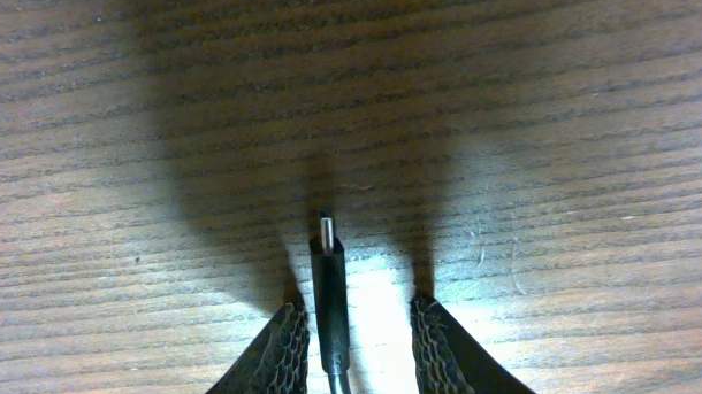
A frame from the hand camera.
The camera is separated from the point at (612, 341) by 101 millimetres.
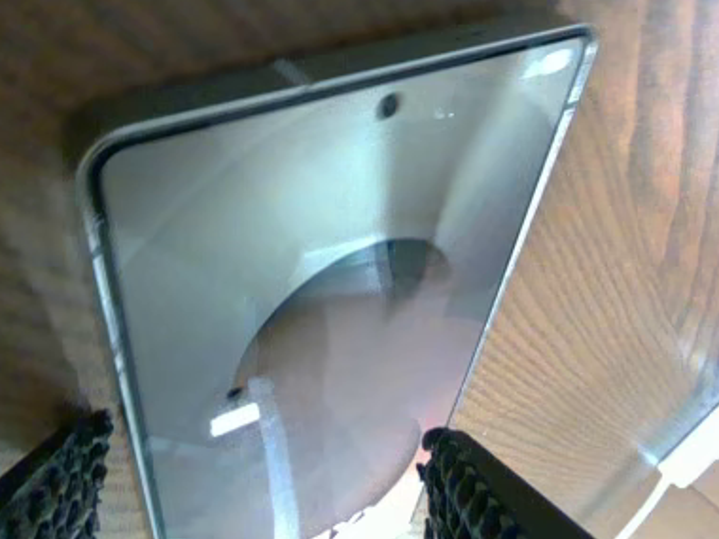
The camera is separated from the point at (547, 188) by 142 millimetres.
